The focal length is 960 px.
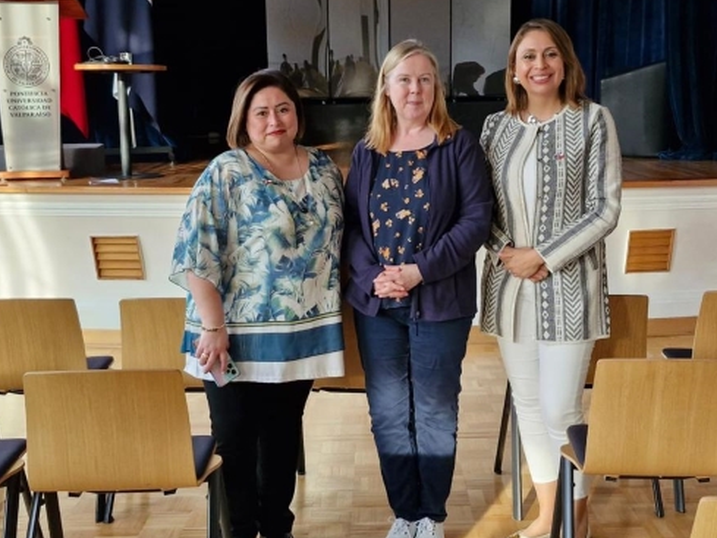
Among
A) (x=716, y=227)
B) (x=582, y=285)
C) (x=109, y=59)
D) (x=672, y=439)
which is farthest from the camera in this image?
(x=109, y=59)

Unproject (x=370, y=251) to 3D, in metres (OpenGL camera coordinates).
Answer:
(0.03, 0.05, -2.50)

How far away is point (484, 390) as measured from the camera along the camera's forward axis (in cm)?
444

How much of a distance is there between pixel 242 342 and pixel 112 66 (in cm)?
367

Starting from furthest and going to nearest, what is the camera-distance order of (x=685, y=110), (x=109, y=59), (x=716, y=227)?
(x=685, y=110) → (x=109, y=59) → (x=716, y=227)

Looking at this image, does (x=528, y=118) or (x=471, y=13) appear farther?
(x=471, y=13)

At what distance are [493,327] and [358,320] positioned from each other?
391 millimetres

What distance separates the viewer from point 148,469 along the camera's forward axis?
7.19 feet

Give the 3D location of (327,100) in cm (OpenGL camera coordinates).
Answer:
(-29, 160, -903)

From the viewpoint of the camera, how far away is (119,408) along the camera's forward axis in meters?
2.15

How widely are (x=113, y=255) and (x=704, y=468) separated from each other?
3.74 meters

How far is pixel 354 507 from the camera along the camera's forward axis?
123 inches

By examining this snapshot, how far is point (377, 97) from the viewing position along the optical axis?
2496mm

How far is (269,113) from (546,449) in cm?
122

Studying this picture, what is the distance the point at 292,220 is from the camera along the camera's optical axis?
2.41m

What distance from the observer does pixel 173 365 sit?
300 centimetres

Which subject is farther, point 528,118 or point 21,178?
point 21,178

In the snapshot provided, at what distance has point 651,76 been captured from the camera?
26.4 feet

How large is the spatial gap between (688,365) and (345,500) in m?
1.44

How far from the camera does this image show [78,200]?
515cm

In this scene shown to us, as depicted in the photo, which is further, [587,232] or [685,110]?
[685,110]

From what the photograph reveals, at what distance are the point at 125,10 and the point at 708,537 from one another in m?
6.48

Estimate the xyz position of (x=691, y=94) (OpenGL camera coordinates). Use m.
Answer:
(2.77, 1.45, -7.84)
